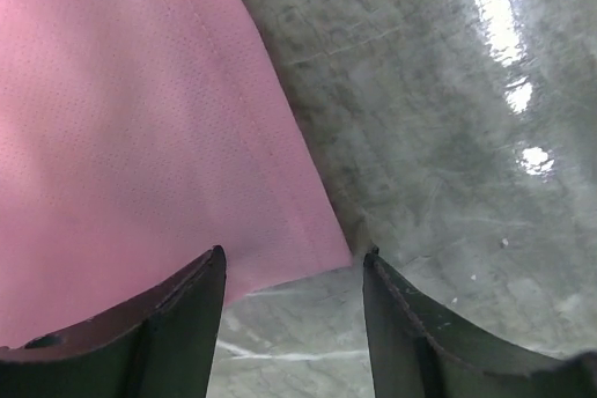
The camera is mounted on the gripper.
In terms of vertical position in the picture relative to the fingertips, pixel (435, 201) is further up.
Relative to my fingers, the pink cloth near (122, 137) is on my left.
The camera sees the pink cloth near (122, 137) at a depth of 5 in.
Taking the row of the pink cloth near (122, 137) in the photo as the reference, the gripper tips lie below it.
